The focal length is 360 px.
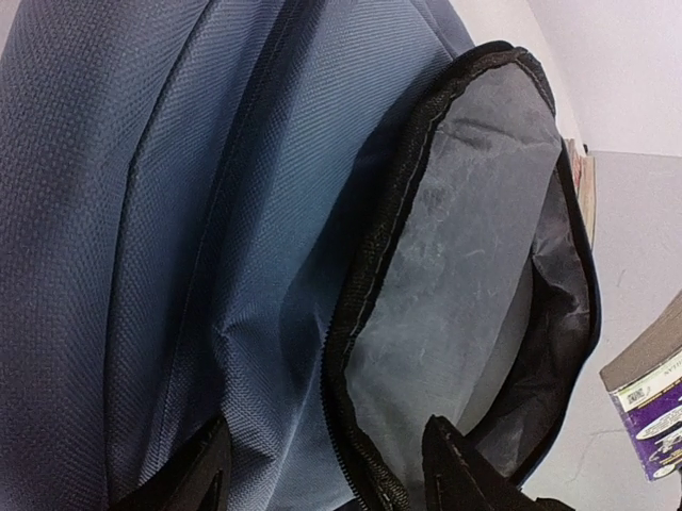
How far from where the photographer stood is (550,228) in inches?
10.96

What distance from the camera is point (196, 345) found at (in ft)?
0.277

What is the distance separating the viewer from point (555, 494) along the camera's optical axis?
1.883ft

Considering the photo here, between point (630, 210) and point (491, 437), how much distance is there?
2.278 feet

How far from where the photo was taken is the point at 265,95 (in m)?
0.082

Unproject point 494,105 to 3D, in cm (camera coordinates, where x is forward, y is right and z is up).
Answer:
(13.6, 6.9, 6.1)

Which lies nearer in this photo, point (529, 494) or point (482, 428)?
point (482, 428)

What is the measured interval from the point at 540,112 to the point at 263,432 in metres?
0.197

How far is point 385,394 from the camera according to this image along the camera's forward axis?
116 mm

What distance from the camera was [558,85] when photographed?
0.471 m

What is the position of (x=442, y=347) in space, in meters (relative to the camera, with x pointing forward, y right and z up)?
(0.136, 0.044, -0.039)

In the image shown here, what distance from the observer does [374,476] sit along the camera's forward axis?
3.64 inches

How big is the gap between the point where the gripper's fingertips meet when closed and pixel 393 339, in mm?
37

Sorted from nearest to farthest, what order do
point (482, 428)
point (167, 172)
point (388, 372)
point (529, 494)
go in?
point (167, 172) < point (388, 372) < point (482, 428) < point (529, 494)

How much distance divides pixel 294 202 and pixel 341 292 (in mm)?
29

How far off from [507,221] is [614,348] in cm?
71.5

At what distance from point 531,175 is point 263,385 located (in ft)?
0.522

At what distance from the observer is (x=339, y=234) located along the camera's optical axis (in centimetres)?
10.5

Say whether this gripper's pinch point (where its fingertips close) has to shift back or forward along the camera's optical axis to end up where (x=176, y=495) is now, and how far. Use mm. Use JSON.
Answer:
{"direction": "back", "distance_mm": 39}

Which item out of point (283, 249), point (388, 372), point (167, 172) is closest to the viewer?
point (167, 172)

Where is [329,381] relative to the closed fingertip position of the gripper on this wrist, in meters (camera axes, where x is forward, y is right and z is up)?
(0.003, -0.001, 0.015)

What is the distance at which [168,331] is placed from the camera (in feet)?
0.258

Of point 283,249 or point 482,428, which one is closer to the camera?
point 283,249

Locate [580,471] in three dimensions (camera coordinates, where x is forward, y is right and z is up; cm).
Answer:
(55.8, 53.9, -48.3)

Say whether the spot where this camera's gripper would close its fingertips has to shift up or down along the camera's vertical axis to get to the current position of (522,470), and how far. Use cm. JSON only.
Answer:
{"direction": "down", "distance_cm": 14.3}

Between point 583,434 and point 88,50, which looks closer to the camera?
point 88,50

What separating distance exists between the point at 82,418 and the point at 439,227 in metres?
0.118
